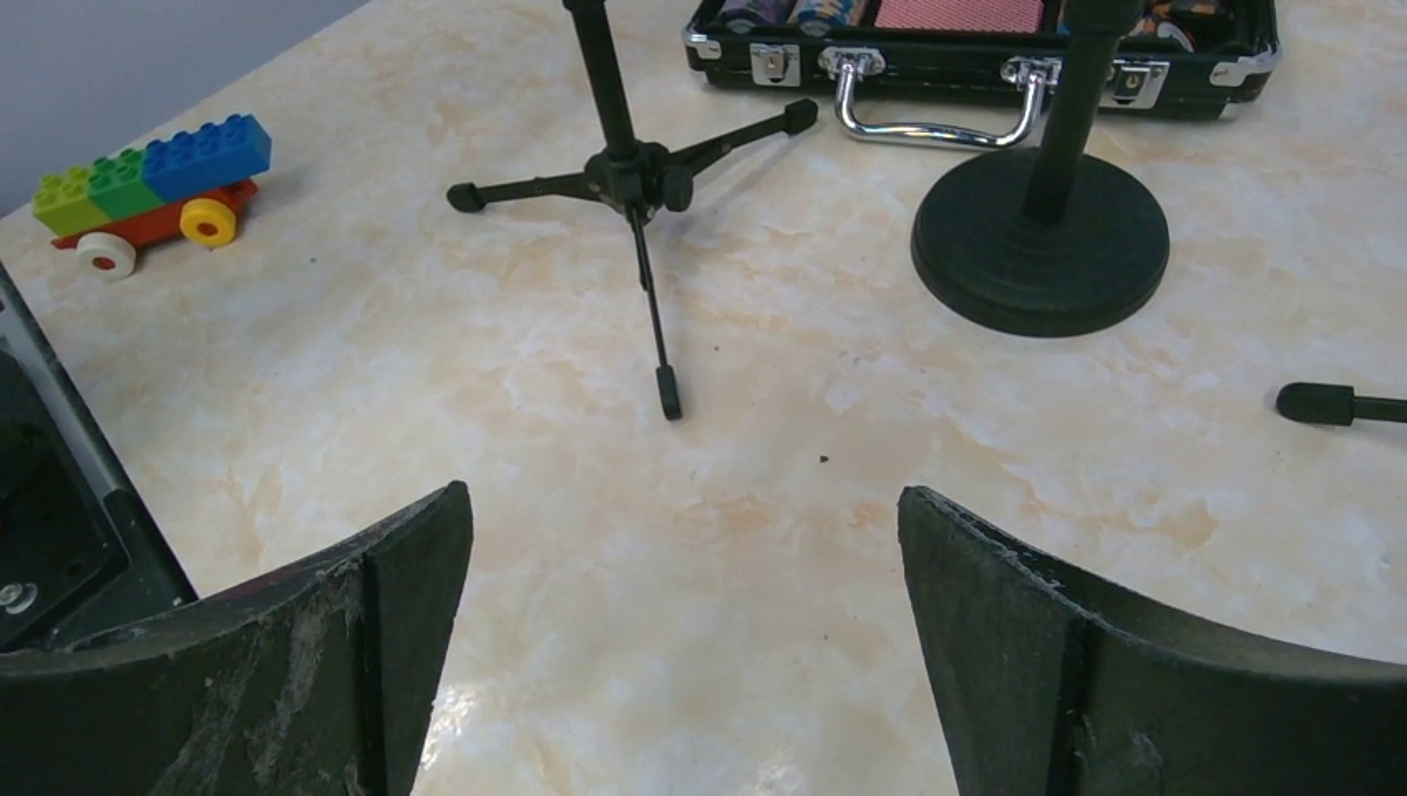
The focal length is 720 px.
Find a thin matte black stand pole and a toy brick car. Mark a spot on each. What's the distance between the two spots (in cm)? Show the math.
Thin matte black stand pole: at (637, 174), depth ≈ 32.9 cm
Toy brick car: at (163, 191), depth ≈ 41.1 cm
Gap in the image plane ≈ 28.4 cm
Depth gap = 41.1 − 32.9 = 8.2 cm
Straight-line distance = √(gap in the image plane² + depth gap²) = √(28.4² + 8.2²) = 29.6 cm
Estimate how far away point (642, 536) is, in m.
0.285
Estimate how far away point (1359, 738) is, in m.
0.048
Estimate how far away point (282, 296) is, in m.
0.400
